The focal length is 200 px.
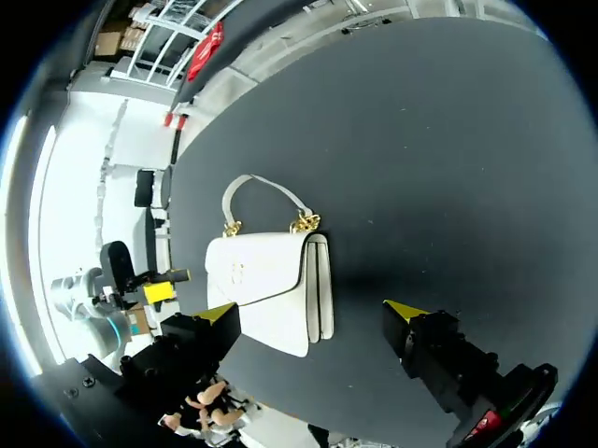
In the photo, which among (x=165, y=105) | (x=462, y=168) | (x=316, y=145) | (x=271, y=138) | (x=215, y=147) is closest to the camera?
(x=462, y=168)

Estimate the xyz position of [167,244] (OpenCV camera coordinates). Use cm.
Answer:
(-206.2, 18.4, 232.5)

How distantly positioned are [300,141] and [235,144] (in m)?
0.163

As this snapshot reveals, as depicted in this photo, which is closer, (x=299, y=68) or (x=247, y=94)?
(x=299, y=68)

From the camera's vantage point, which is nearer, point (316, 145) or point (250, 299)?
point (250, 299)

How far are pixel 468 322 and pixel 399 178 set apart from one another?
0.550 ft

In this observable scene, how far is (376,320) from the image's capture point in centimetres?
19.2

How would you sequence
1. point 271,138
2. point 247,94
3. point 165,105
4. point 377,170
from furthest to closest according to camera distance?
point 165,105, point 247,94, point 271,138, point 377,170

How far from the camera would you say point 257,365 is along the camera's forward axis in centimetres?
30.9

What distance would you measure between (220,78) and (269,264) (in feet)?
10.068

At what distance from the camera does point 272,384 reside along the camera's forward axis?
289mm

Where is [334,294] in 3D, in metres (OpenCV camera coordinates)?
(0.028, 0.074, 0.222)

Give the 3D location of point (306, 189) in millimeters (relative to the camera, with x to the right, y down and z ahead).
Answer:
(-5, -54, 245)

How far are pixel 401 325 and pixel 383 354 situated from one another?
141 millimetres

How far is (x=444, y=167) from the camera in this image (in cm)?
15.5

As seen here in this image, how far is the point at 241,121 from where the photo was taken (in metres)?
0.334

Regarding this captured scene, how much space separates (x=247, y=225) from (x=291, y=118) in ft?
0.603

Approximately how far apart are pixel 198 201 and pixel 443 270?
1.609ft

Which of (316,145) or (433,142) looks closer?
(433,142)

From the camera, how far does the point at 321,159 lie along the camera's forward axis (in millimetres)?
233

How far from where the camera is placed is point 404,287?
17.8 centimetres

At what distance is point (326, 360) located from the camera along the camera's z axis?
0.740 ft

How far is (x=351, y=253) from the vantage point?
0.693 ft
